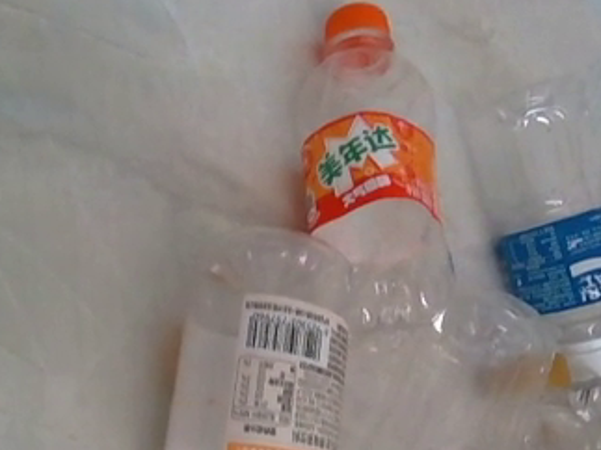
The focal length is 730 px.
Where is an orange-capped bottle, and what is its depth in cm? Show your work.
Pixel: (367, 162)
Endpoints: (303, 170), (435, 157)
Apparent size = sqrt((435 - 303)^2 + (170 - 157)^2) = 133 px
Actual size ≈ 5.4 cm
Distance from the camera = focal length * actual size / apparent size = 730 * 5.4 / 133 = 29.6 cm
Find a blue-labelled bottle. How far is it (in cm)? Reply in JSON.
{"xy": [564, 259], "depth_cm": 37.2}
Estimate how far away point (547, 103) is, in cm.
37.8
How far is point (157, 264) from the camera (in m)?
0.268
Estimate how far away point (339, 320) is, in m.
0.245
